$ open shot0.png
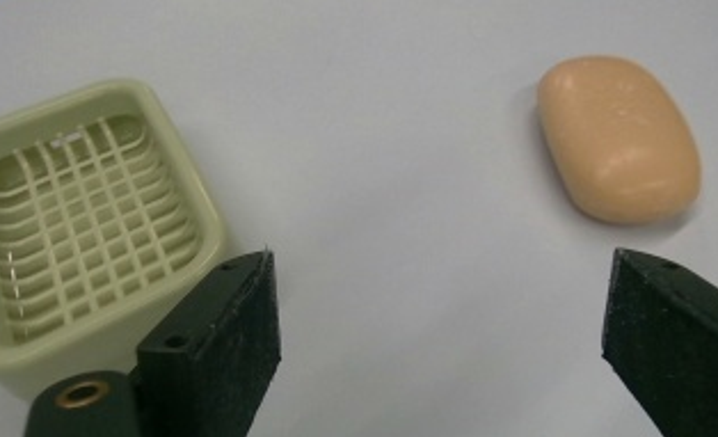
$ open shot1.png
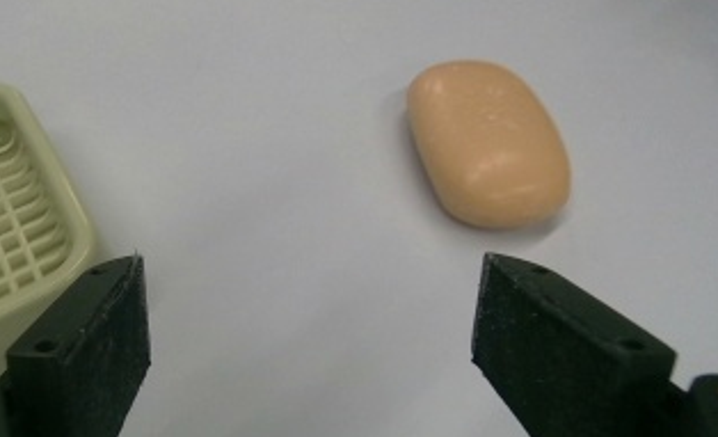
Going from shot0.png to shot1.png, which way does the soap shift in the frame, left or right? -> left
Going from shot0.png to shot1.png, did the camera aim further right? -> yes
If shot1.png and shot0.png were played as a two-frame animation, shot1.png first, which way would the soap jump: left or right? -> right
